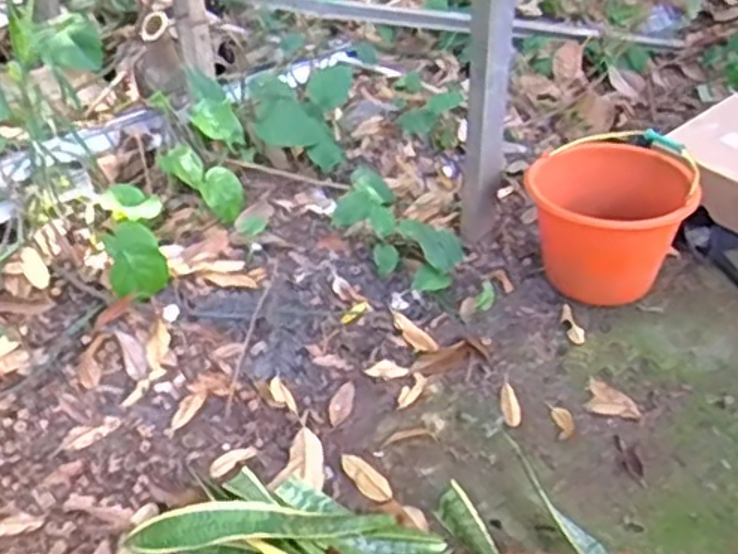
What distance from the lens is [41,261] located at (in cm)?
135.8

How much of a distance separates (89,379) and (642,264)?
0.87m

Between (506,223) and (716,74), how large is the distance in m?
0.81

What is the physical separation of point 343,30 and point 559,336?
1.00 meters

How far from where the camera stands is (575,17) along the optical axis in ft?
6.63

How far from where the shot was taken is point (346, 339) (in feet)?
4.31

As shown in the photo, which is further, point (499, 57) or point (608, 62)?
point (608, 62)

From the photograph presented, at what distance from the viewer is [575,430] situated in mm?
1146

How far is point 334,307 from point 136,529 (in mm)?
451

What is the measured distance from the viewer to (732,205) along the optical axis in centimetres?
144.2

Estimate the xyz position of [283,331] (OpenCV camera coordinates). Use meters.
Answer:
(-0.129, 0.084, 1.298)

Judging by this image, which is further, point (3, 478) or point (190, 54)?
point (190, 54)

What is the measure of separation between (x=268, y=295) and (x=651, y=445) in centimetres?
60.9

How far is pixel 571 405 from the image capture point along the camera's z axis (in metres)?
1.18

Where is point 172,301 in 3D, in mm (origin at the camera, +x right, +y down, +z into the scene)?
(-303, 39, 1330)

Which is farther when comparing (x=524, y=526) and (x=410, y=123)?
(x=410, y=123)

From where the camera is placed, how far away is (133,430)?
118.6 cm

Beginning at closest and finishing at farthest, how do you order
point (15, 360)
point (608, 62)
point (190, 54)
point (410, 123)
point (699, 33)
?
point (15, 360), point (190, 54), point (410, 123), point (608, 62), point (699, 33)

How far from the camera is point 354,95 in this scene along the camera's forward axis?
179.1cm

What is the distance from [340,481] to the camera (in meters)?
1.12

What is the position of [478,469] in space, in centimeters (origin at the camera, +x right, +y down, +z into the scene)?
(14.6, 25.6, 111.1)

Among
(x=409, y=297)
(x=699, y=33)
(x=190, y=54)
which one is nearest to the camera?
(x=409, y=297)

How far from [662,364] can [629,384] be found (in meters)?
0.07
